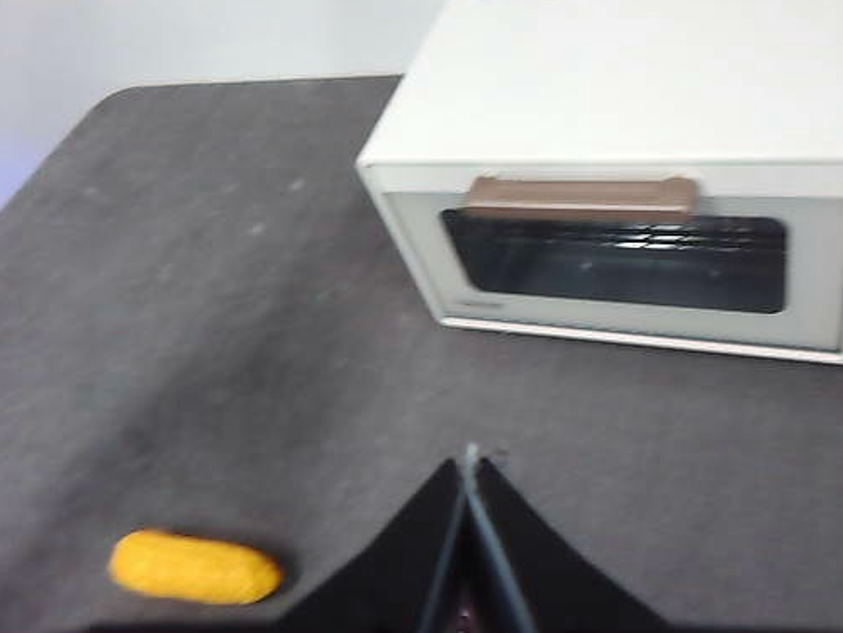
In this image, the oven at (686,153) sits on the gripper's right.
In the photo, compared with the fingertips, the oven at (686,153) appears higher.
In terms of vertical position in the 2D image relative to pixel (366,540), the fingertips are further up.
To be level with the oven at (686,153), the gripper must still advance 30.4 cm.
